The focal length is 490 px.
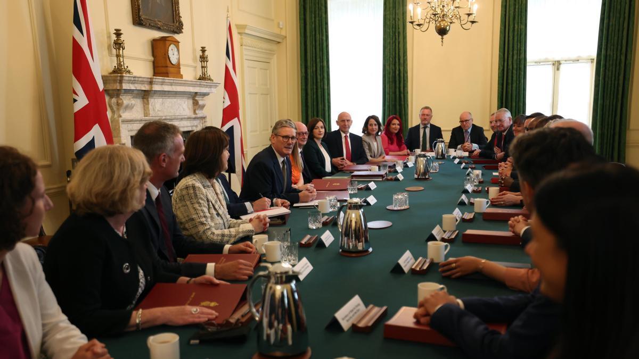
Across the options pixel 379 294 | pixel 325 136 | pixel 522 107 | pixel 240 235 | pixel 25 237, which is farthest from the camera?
pixel 522 107

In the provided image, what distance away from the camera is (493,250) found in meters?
2.32

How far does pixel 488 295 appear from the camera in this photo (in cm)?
175

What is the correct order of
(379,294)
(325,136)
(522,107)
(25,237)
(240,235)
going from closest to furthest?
(25,237), (379,294), (240,235), (325,136), (522,107)

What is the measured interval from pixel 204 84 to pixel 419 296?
17.5ft

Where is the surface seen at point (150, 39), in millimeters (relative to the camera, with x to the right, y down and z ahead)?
(-1972, -1640, 5699)

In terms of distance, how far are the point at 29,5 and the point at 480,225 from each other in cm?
412

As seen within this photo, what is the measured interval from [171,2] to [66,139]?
231cm

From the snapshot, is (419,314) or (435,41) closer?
(419,314)

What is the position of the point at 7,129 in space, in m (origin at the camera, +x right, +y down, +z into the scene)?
(-2.60, -0.42, 4.08)

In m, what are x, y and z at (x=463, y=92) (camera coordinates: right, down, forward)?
(2.46, -1.48, 8.33)

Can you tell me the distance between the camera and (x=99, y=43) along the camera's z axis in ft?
16.3

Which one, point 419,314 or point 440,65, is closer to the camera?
point 419,314

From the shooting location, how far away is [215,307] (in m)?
1.66

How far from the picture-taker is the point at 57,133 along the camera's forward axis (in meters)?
4.61

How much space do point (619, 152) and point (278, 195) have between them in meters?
6.33

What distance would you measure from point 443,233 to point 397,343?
128cm

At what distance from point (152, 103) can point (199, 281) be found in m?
4.08

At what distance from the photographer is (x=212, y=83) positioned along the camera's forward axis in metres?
6.50

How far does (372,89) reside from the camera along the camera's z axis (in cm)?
889

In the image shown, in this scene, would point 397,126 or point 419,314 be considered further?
point 397,126

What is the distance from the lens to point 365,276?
1980mm

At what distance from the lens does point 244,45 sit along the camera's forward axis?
774 centimetres
